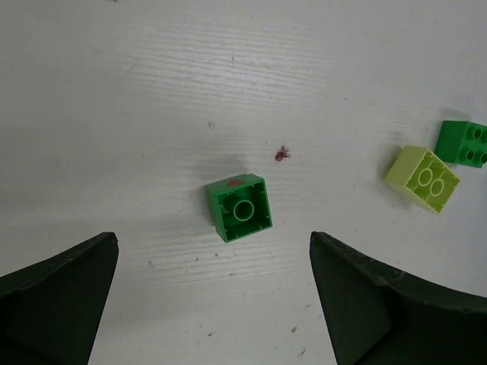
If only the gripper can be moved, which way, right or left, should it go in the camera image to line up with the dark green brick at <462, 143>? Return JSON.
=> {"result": "right"}
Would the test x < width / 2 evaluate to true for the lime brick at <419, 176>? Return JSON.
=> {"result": "no"}
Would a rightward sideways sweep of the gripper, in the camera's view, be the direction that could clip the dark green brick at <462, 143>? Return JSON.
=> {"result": "yes"}
